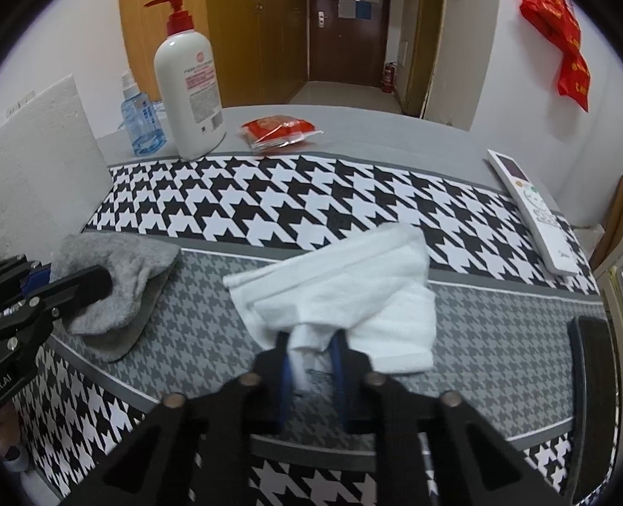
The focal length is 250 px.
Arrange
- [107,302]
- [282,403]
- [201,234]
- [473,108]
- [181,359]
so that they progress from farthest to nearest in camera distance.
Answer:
[473,108] > [201,234] > [181,359] > [107,302] > [282,403]

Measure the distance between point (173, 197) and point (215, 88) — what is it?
0.136 m

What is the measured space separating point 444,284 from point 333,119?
25.2cm

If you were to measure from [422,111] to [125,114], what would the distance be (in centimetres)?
196.5

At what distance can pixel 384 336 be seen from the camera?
0.119m

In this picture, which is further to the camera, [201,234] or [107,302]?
[201,234]

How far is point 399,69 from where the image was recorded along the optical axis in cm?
236.2

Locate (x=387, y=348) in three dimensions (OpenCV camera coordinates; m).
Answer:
(0.039, 0.048, 0.117)

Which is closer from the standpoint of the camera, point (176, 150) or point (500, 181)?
point (500, 181)

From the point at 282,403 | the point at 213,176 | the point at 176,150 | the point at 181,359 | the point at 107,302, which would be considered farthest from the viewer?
the point at 176,150

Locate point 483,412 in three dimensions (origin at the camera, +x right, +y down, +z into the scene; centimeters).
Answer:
(9.7, 8.7, 9.4)

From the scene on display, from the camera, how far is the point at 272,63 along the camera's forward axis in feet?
5.451

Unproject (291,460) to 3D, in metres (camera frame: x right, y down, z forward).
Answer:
(-0.010, 0.097, 0.088)

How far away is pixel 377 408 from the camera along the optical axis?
2.60 inches

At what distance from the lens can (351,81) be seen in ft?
9.583

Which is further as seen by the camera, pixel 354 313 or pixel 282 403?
pixel 354 313

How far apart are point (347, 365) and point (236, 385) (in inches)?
1.66

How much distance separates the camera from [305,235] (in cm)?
17.2

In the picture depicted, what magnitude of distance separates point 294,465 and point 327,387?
44 millimetres

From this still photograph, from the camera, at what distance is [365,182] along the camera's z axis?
21.1 cm

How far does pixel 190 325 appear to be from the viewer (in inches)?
5.19

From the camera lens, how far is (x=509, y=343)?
0.118m

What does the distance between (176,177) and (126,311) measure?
6.83 inches
